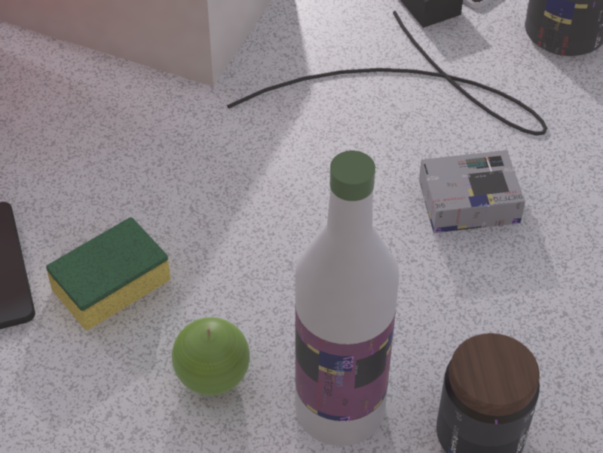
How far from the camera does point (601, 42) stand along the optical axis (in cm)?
132.3

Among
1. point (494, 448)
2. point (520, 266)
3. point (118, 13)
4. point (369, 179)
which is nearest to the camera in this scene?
point (369, 179)

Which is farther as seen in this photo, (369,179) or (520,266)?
(520,266)

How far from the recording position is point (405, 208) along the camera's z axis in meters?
1.19

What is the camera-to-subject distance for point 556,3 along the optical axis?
1.27 meters

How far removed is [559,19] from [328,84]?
247 millimetres

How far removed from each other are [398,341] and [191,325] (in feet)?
0.61

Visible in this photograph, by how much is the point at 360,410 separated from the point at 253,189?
0.30 meters

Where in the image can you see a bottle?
(344, 312)

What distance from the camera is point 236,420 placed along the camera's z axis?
104.3 cm

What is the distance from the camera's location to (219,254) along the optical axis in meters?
1.15

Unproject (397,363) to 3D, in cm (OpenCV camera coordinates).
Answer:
(8.3, 11.9, 107.9)

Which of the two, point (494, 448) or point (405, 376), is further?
point (405, 376)

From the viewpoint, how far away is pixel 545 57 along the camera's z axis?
4.343 ft

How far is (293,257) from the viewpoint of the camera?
3.779ft

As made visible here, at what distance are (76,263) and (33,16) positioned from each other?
35.3 cm

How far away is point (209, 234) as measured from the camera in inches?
46.03

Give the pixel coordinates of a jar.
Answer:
(488, 396)

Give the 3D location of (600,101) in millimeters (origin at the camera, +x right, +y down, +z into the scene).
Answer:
(308, -128, 1282)
